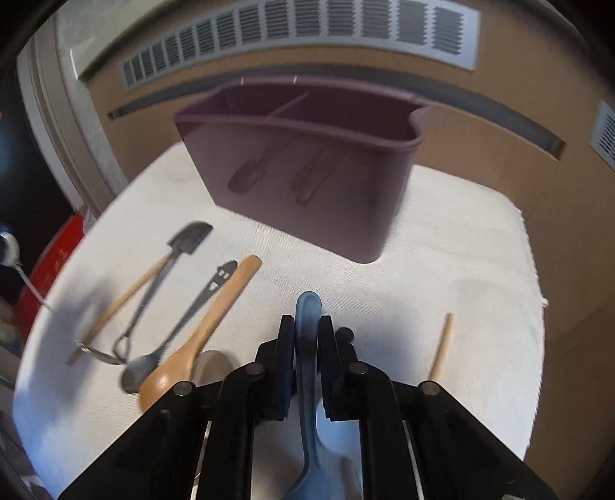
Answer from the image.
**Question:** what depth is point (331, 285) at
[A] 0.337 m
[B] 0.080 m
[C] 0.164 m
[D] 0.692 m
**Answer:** C

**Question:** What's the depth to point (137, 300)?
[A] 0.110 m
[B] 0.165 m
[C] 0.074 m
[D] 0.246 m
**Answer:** B

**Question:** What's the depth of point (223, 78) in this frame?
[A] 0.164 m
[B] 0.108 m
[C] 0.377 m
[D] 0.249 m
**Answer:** D

